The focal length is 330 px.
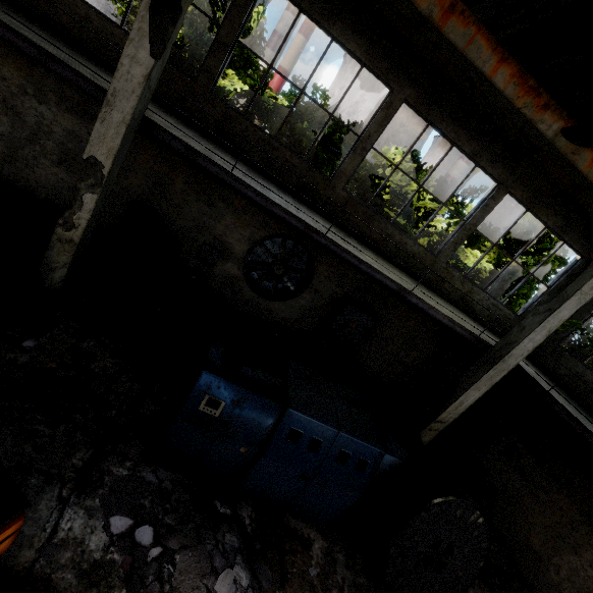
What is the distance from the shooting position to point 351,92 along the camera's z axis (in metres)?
70.5

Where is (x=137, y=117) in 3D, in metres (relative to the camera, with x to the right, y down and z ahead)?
(-2.75, -3.10, 5.54)

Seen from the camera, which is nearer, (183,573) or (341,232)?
(183,573)

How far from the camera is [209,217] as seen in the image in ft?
29.9

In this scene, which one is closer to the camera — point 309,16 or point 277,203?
point 277,203

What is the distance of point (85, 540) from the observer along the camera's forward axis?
13.2 feet

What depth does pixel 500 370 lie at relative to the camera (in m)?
8.39

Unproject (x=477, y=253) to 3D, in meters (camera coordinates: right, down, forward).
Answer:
(8.34, -2.02, 15.10)

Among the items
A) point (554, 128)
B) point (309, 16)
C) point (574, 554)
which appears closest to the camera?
point (554, 128)

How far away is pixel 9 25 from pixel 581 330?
15.1 metres

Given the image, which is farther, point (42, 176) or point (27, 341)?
point (42, 176)

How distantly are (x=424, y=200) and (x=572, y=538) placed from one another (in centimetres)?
1229

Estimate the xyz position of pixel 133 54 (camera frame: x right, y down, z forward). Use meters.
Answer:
(-2.53, -3.78, 4.98)

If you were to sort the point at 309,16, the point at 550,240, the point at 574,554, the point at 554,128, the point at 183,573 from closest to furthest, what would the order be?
1. the point at 183,573
2. the point at 554,128
3. the point at 309,16
4. the point at 574,554
5. the point at 550,240

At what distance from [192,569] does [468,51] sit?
8510 mm

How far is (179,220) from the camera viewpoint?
9106 mm

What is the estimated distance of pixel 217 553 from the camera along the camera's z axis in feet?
14.3

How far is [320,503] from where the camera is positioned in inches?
234

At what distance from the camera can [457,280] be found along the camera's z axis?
34.7 ft

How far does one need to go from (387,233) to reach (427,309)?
2.72 meters

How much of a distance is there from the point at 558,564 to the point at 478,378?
475cm

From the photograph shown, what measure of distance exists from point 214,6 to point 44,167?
12632 millimetres

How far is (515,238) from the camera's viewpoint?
1828 cm
